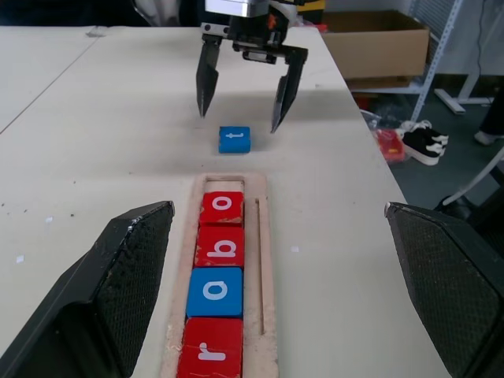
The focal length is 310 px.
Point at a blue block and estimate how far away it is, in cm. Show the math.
Location: (216, 287)
Opposite edges: (189, 292), (242, 292)
Apparent size = 242 - 189 = 53 px
Real size ≈ 3.0 cm
Depth = focal length · real size / apparent size = 310 · 3.0 / 53 = 17.5 cm
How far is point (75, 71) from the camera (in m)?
0.41
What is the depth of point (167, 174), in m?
0.27
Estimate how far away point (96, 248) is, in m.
0.07
